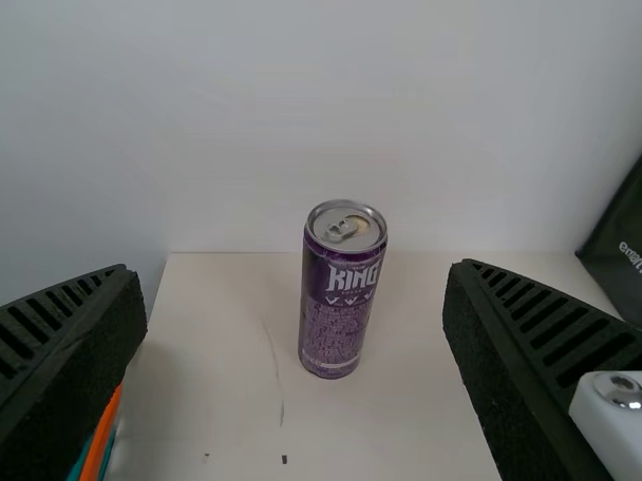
What depth does the camera see the point at x=111, y=42 at? 31.6 centimeters
In terms of depth, which comes first from the camera: the point at x=295, y=101 or the point at x=79, y=234? The point at x=295, y=101
How far from the camera would you say the point at x=305, y=363 is? 35.5 centimeters
Range to the point at x=475, y=36? 32.8 centimeters
How far away does the point at x=223, y=208 sit from the point where this was shot? 42.3 centimeters
camera to the point at x=509, y=89 distance pls 35.8 centimeters
